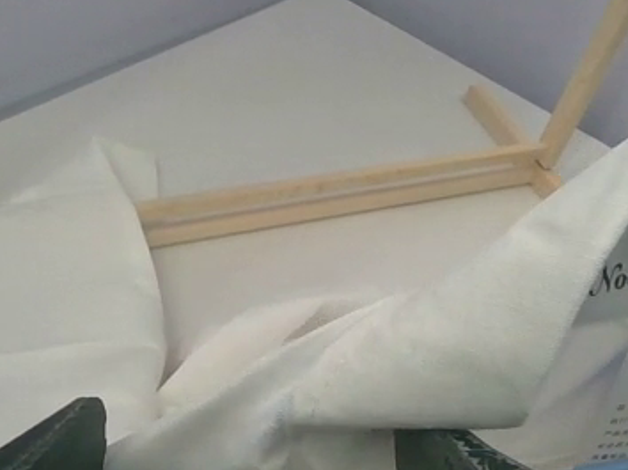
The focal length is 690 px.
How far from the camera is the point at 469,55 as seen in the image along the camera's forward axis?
2.955ft

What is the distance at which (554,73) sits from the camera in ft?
2.768

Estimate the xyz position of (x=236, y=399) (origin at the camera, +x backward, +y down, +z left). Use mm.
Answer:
(-139, 34, 16)

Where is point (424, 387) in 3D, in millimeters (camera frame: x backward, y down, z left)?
(-119, 27, -19)

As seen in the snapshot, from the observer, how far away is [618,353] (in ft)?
0.528

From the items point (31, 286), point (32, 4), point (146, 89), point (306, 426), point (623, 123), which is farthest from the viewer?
point (623, 123)

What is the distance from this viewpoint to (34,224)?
20.03 inches

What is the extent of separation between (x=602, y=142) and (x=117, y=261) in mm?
551

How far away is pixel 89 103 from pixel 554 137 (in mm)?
455

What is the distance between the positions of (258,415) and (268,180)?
1.728ft

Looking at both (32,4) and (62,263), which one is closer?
(62,263)

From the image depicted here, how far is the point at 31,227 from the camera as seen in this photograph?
19.88 inches

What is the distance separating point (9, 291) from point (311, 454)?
1.283 ft

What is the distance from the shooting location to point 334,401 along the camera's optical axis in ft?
0.415

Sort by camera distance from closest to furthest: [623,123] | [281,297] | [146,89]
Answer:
[281,297] → [146,89] → [623,123]

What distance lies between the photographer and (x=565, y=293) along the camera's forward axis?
0.115m

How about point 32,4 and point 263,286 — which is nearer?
point 263,286

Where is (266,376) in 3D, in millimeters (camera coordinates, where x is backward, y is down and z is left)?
(-138, 29, 10)

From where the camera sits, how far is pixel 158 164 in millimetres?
646

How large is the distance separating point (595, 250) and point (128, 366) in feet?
1.229

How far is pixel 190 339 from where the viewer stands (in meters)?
0.490

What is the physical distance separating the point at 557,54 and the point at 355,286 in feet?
1.434

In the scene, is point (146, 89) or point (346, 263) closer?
point (346, 263)
